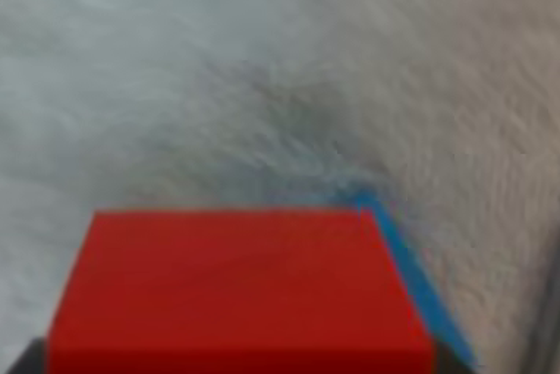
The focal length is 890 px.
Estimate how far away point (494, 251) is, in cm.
22.3
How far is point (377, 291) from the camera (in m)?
0.099
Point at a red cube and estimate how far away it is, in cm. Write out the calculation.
Position in the image: (249, 346)
Endpoints: (49, 346), (431, 346)
Size in the image = 431 - 49 = 382 px
Actual size ~ 3.8 cm
Depth = focal length * actual size / size in the image = 890 * 3.8 / 382 = 8.9 cm
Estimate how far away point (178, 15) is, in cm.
22.0
